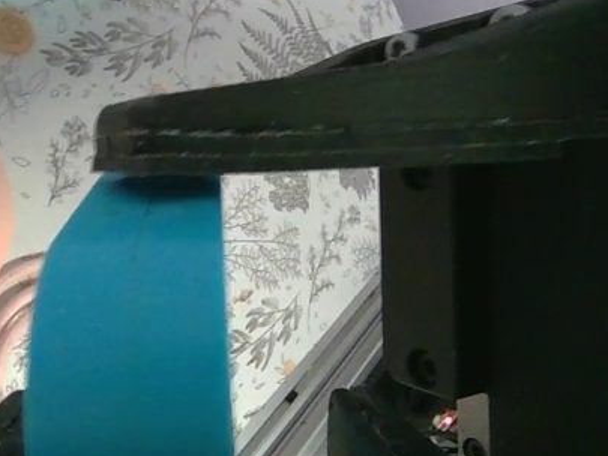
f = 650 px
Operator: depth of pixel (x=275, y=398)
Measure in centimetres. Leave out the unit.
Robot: 43
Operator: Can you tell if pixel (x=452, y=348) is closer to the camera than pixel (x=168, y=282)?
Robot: no
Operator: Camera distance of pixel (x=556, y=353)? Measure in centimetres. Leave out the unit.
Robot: 12
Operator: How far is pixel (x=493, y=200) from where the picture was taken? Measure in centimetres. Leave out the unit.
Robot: 13
